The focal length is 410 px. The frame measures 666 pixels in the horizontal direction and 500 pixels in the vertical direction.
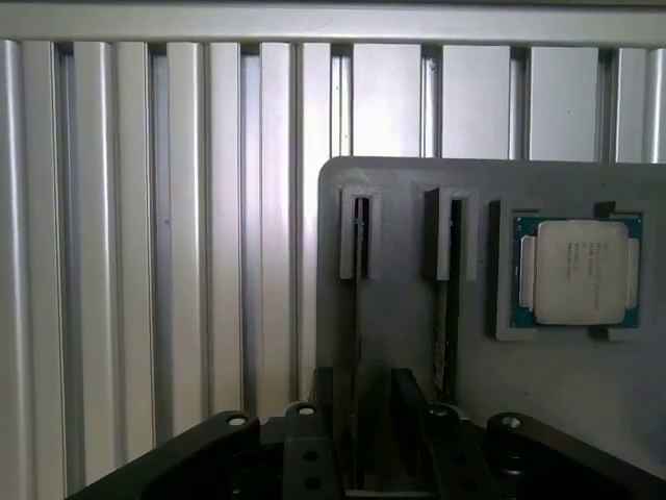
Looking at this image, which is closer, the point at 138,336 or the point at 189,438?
the point at 189,438

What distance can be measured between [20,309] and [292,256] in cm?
12.5

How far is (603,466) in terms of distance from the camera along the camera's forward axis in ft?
0.262

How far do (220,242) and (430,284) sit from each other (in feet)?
0.311

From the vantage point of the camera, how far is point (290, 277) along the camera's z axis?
186 mm

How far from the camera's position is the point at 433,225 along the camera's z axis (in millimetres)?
162

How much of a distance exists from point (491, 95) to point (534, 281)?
0.279ft

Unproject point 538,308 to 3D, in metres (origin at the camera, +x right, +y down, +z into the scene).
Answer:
(0.083, 0.022, 0.164)

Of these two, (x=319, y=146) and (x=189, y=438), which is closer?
(x=189, y=438)

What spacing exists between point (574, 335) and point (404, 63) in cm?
14.2

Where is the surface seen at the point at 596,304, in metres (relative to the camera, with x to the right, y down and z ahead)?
(0.107, 0.020, 0.164)

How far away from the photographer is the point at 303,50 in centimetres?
18.1

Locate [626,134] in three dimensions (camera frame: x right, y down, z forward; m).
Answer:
(0.134, -0.054, 0.184)

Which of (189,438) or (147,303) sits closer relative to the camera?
(189,438)

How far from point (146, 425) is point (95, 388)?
0.029 meters

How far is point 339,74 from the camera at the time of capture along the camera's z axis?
18.4 centimetres

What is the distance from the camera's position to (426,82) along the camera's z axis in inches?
7.26

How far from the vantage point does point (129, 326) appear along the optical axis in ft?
0.607

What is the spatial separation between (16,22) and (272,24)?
0.111 m

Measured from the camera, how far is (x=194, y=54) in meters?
0.180

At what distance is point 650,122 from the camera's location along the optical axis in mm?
184
